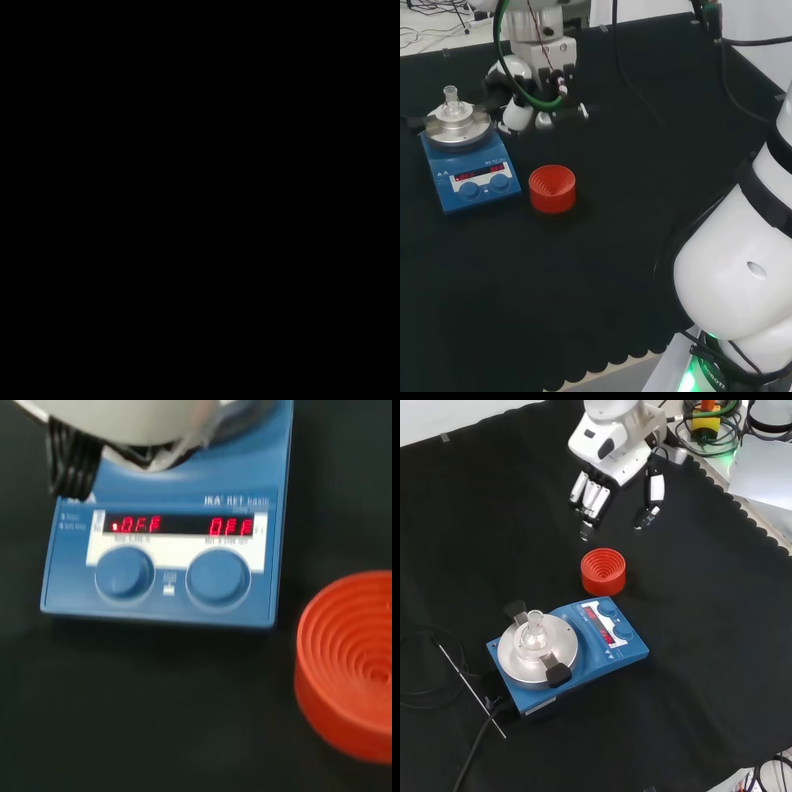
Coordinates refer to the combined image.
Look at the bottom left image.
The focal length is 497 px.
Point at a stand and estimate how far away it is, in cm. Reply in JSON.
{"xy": [372, 673], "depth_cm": 28.4}
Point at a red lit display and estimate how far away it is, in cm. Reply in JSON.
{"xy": [179, 524], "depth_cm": 33.2}
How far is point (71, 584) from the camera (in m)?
0.336
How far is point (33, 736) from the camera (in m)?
0.314
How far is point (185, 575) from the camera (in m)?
0.321
